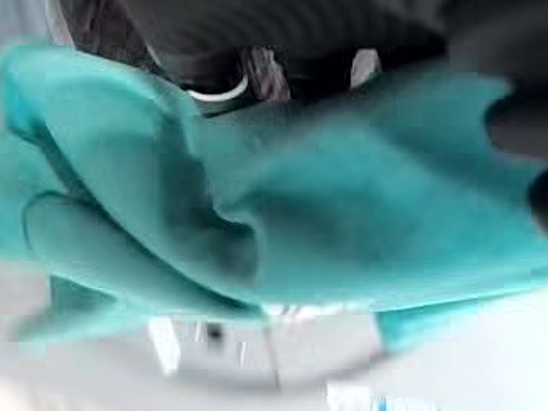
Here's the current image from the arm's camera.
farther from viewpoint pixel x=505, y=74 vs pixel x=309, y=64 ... Pixel x=309, y=64
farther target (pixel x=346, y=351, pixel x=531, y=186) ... Pixel x=346, y=351
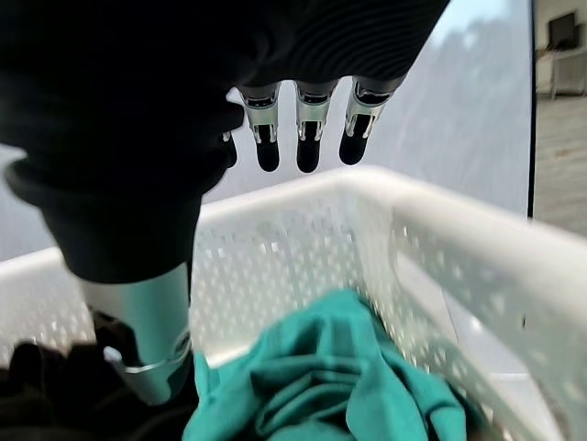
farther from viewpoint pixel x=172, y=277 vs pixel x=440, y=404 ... Pixel x=440, y=404
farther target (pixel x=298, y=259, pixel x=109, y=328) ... Pixel x=298, y=259
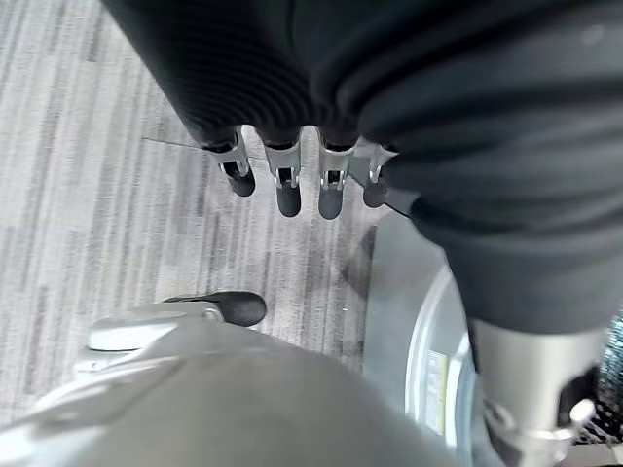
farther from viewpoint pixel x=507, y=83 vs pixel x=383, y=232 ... Pixel x=383, y=232
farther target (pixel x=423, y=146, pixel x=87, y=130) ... Pixel x=87, y=130
